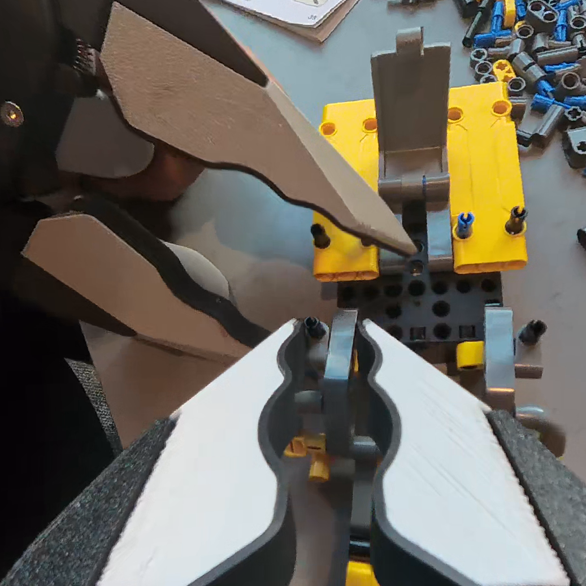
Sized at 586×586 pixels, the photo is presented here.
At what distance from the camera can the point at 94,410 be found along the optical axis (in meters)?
0.362

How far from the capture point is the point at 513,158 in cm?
16.0

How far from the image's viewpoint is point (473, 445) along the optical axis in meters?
0.081

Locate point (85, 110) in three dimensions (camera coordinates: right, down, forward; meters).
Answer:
(-0.062, -0.053, 0.159)

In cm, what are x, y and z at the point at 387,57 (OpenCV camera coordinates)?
(3.0, -6.8, 14.9)

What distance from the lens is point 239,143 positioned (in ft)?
0.449

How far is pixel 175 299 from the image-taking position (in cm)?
15.2

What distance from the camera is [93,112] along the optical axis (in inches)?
6.31

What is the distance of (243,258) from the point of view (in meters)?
0.213

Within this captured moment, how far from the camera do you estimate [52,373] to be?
0.370 m

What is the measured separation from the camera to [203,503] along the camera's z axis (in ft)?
0.237

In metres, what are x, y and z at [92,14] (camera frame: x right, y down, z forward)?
(-0.048, -0.066, 0.133)
